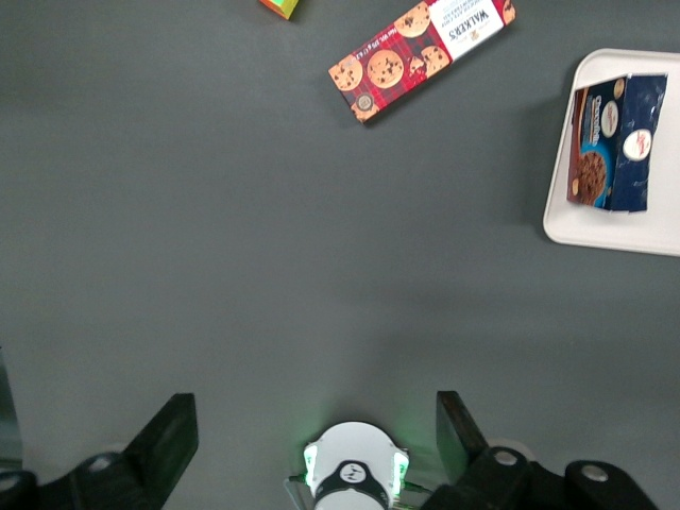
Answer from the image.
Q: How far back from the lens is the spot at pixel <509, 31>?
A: Roughly 54 cm
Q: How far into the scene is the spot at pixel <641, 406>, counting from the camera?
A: Roughly 66 cm
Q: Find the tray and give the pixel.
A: <638, 228>
